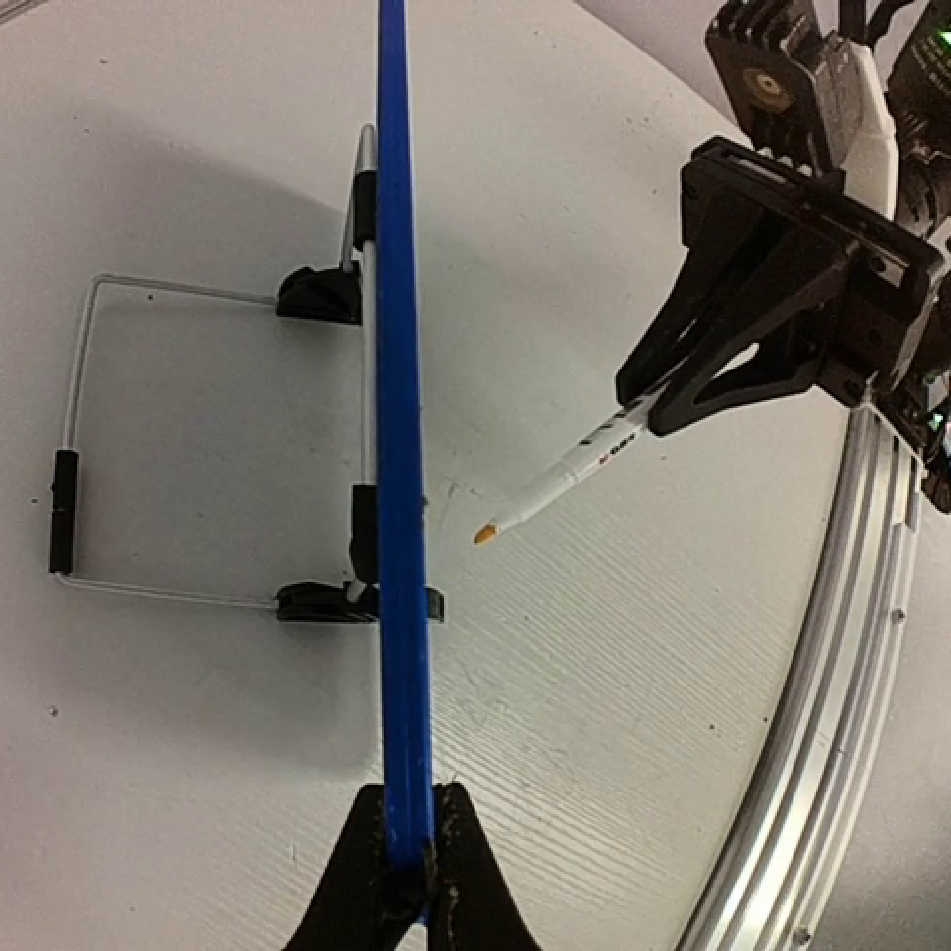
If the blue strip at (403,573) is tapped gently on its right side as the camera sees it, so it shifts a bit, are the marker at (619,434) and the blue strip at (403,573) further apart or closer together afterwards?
further apart

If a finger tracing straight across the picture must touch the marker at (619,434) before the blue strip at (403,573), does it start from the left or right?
right

